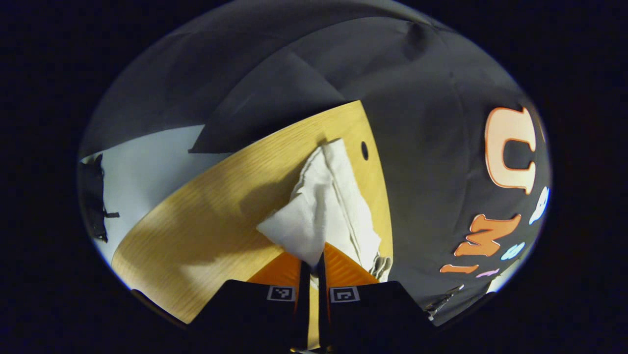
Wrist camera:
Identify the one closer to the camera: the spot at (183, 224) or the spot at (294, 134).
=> Looking at the spot at (183, 224) and the spot at (294, 134), the camera sits closer to the spot at (183, 224).
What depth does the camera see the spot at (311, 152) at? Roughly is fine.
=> Judging by eye, the spot at (311, 152) is 223 millimeters from the camera.
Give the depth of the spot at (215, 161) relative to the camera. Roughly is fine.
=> In camera coordinates, the spot at (215, 161) has a depth of 756 millimeters.
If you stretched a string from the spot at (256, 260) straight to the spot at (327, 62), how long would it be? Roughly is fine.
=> A straight line from the spot at (256, 260) to the spot at (327, 62) would be 472 millimeters long.
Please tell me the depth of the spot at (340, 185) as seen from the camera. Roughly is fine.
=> Measured from the camera, the spot at (340, 185) is 239 millimeters away.
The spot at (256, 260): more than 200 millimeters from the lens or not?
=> no
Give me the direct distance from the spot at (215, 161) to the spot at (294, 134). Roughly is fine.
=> In the real scene, the spot at (215, 161) and the spot at (294, 134) are separated by 765 millimeters, point to point.
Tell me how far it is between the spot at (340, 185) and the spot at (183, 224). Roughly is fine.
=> The spot at (340, 185) and the spot at (183, 224) sit about 211 millimeters from each other.
